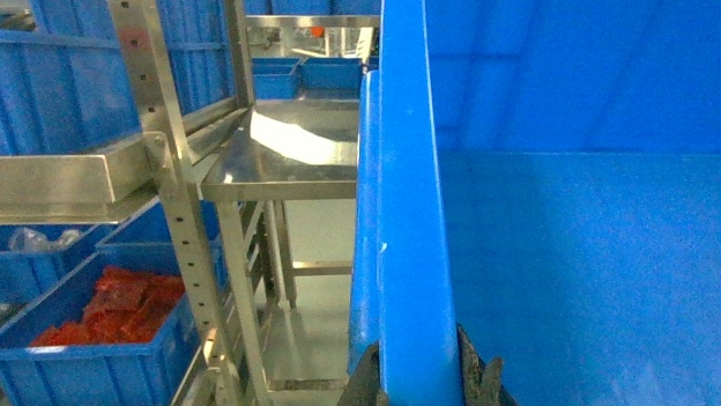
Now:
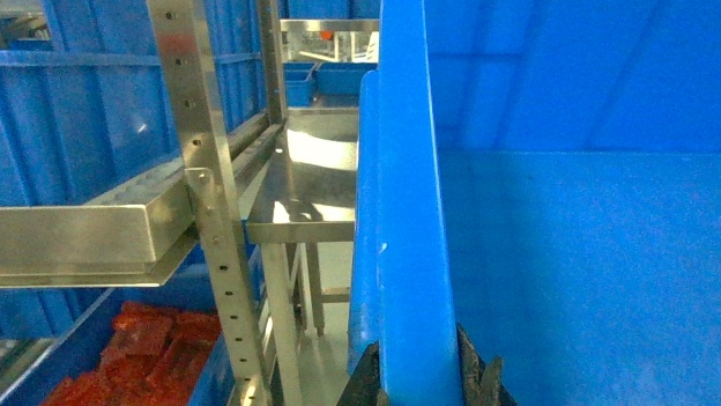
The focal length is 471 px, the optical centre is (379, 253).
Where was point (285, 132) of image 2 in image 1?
[251, 114]
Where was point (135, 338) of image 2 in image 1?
[114, 296]
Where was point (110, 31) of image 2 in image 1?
[84, 21]
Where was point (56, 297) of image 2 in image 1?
[44, 262]
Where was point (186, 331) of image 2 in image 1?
[160, 291]
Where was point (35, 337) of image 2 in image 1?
[26, 300]
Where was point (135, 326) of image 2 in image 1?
[115, 288]
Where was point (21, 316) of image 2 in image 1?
[15, 276]
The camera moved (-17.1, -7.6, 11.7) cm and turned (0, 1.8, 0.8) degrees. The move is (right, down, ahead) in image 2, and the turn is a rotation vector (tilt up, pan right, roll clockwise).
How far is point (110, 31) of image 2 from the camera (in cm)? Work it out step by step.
Same point in image 1: (84, 21)
Lens distortion: small
Without the rotation = (84, 21) rotated by (0, -1.8, -0.8) degrees = (60, 21)
Disparity in x = 60 - 110 = -50 px
Pixels from centre = 60 - 379 = -319 px
Depth = (focal length * move right - pixels from centre * move ahead) / disparity = (471 * (-17.1) - (-319) * 11.7) / (-50) = (-8054.1 - (-3732.3)) / (-50) = -4321.8 / (-50) = 86.4 cm
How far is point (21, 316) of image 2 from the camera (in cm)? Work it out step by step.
Same point in image 1: (15, 276)
Lens distortion: small
Without the rotation = (15, 276) rotated by (0, -1.8, -0.8) degrees = (-9, 282)
Disparity in y = 282 - 316 = -34 px
Pixels from centre = 282 - 253 = 29 px
Depth = (focal length * move down - pixels from centre * move ahead) / disparity = (471 * (-7.6) - 29 * 11.7) / (-34) = (-3579.6 - 339.3) / (-34) = -3918.9 / (-34) = 115.3 cm
